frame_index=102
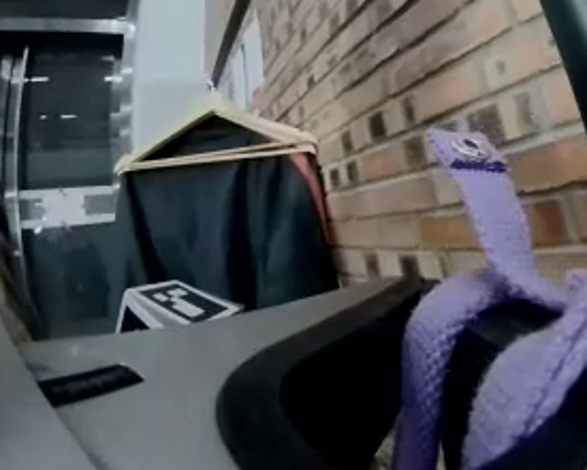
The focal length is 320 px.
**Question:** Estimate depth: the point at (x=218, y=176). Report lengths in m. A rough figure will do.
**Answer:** 0.76

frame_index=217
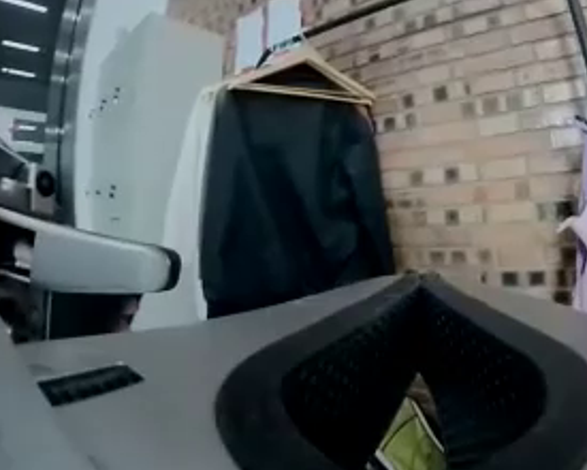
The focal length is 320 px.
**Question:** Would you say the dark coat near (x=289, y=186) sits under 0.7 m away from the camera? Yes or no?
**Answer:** No.

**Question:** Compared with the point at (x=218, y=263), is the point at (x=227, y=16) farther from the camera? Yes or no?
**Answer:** Yes.

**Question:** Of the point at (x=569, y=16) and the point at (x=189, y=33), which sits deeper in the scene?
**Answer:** point at (x=189, y=33)

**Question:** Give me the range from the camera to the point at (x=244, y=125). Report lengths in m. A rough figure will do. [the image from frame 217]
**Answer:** 0.86

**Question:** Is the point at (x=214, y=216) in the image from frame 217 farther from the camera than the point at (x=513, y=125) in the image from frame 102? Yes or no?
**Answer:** Yes.

